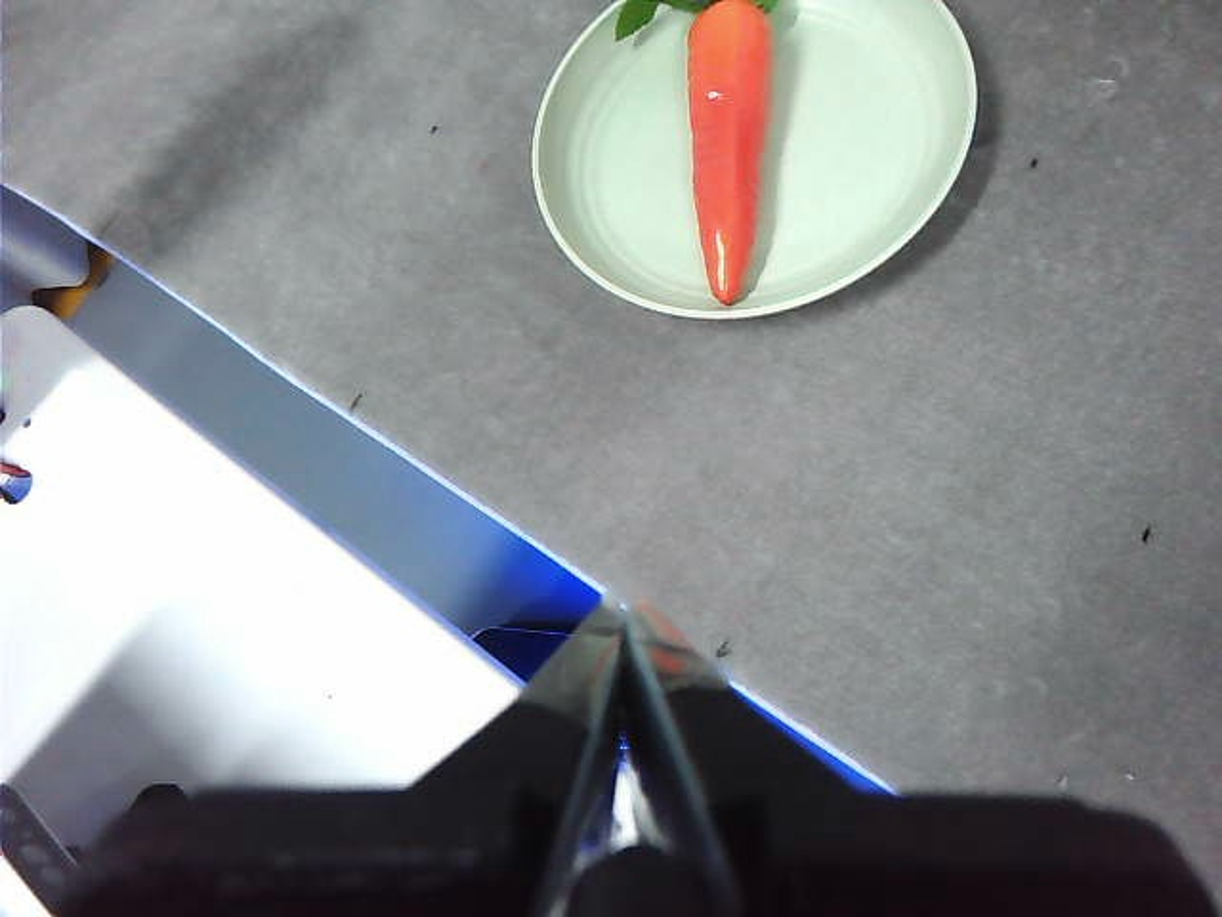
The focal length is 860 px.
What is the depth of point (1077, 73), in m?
0.379
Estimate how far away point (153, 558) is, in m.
0.429
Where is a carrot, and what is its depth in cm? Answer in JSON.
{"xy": [732, 33], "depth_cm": 38.4}
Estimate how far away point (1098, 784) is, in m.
0.299
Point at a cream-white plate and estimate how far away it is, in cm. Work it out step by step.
Position in the image: (871, 75)
Endpoints: (533, 159), (963, 159)
Apparent size = 963 - 533 = 430 px
Actual size ≈ 19.6 cm
Distance from the camera = focal length · actual size / apparent size = 860 · 19.6 / 430 = 39.2 cm
